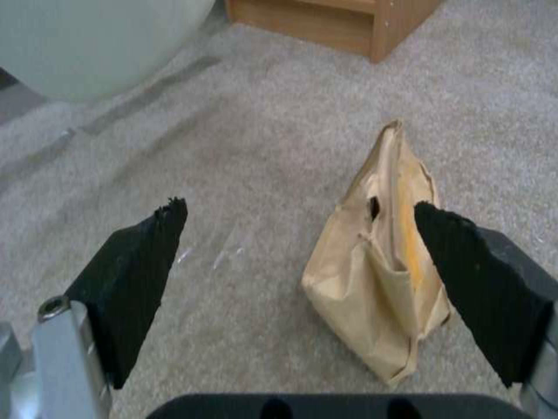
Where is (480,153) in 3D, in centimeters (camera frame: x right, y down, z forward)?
(22.9, -4.9, 32.4)

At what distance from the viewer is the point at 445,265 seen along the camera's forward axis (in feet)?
0.345

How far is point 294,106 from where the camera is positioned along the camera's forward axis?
427mm

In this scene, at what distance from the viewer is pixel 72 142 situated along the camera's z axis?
436 millimetres

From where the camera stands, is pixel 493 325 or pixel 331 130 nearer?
pixel 493 325

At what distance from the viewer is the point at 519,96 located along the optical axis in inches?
14.96

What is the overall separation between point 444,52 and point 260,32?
1.200 ft

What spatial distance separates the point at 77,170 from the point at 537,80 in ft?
2.134

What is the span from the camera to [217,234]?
296 millimetres

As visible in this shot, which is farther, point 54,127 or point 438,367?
point 54,127

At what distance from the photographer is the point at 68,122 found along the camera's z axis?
0.477 meters

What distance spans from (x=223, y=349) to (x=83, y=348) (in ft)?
0.569

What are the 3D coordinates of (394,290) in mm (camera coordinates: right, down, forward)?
(68, 36, 170)

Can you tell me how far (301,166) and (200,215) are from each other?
0.127 m

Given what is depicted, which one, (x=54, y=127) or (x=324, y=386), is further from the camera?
(x=54, y=127)

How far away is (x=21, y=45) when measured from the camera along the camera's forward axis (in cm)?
17.9

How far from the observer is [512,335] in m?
0.079
